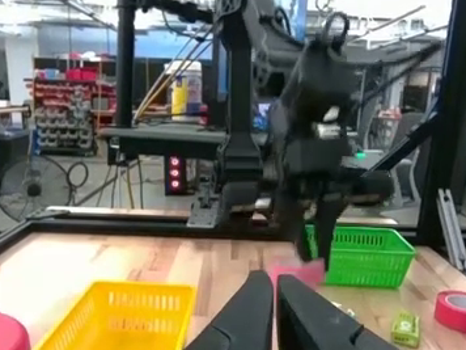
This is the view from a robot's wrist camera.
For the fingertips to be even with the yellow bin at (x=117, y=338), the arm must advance 0.27 m.
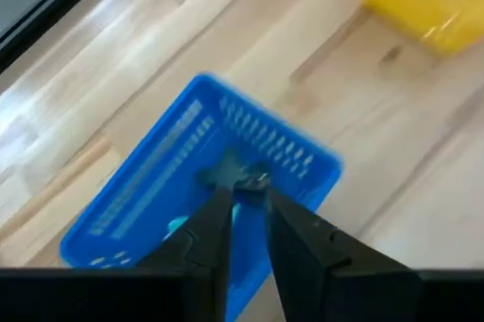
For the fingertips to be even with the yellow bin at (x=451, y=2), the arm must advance 0.13 m.
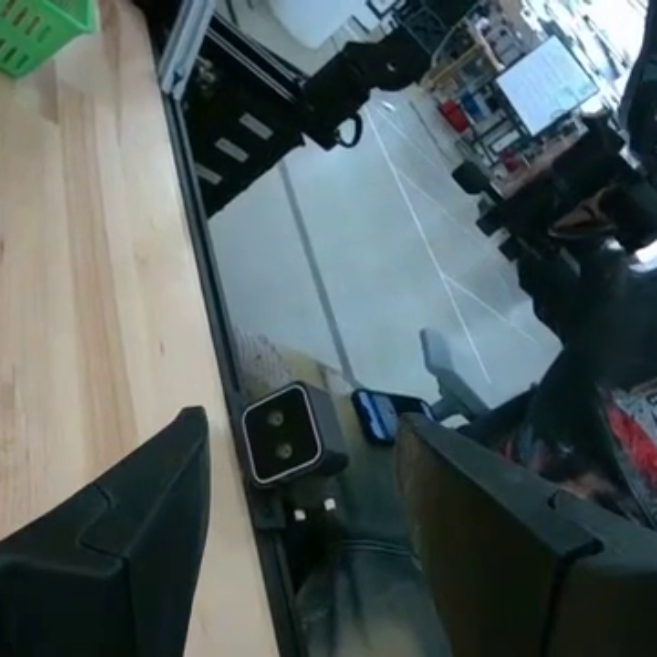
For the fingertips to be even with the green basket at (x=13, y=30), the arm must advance 0.27 m.
